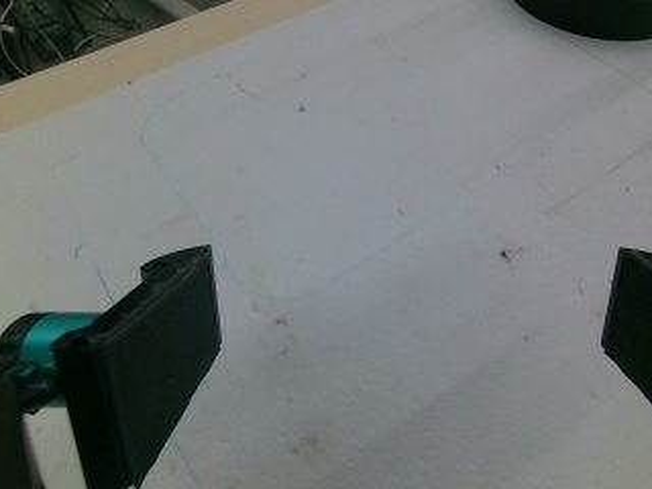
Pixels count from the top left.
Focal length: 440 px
Which one is closer to the lens, the spot at pixel (155, 359) or the spot at pixel (19, 255), in this image? Answer in a sentence.

Measured from the camera, the closer of the spot at pixel (155, 359) and the spot at pixel (19, 255) is the spot at pixel (155, 359).

For the log: distance between the spot at pixel (516, 143) and the spot at pixel (31, 282)? (Unit: cm) Answer in a sentence.

The Euclidean distance from the spot at pixel (516, 143) to the spot at pixel (31, 282) measures 27 cm.

What's the range from the camera to the spot at pixel (516, 143)? (Unit: cm) Answer in a sentence.

The camera's distance to the spot at pixel (516, 143) comes out to 25 cm.

If I'm looking through this camera, how far away is the spot at pixel (212, 428)? (Unit: cm) Answer in a sentence.

From where the picture was taken, the spot at pixel (212, 428) is about 19 cm away.

